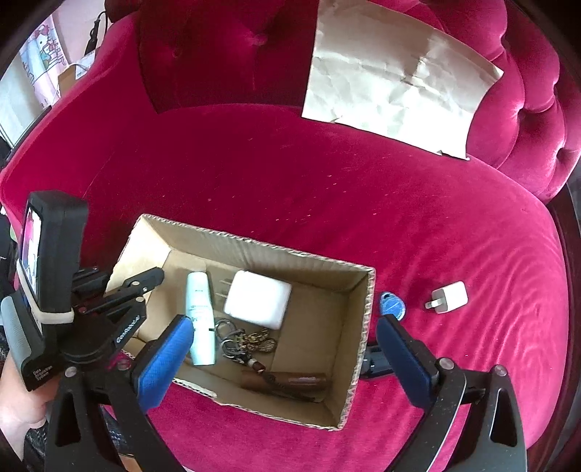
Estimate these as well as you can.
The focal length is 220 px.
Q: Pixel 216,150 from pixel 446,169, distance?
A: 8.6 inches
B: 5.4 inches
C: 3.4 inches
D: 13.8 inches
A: D
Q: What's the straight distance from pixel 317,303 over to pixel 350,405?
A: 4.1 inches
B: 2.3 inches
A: A
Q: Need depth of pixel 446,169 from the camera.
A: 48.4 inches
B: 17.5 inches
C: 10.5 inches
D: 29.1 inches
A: C
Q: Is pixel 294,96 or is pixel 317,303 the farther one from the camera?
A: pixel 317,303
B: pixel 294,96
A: B
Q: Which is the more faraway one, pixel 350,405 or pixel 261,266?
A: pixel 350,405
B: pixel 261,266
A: B
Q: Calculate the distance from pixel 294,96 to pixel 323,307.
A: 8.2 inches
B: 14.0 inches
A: B
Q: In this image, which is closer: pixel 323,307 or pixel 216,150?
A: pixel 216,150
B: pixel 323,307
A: B
